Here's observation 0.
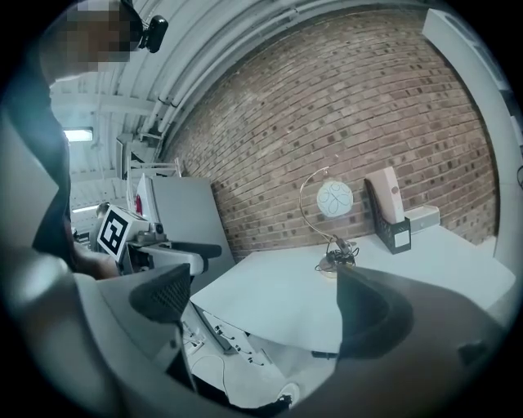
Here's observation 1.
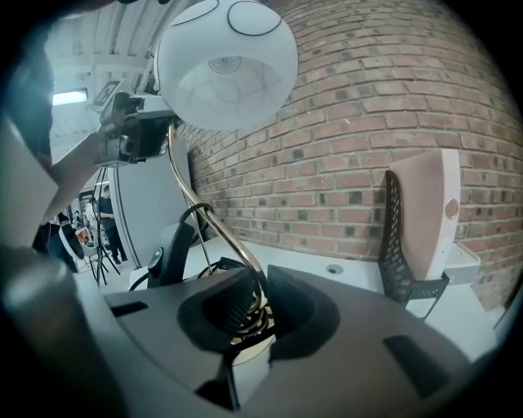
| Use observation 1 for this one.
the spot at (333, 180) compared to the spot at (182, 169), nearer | The spot at (333, 180) |
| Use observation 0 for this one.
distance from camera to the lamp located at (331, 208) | 379 millimeters |
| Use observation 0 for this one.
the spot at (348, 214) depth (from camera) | 611 millimeters |
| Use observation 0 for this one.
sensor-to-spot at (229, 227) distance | 1105 millimeters |
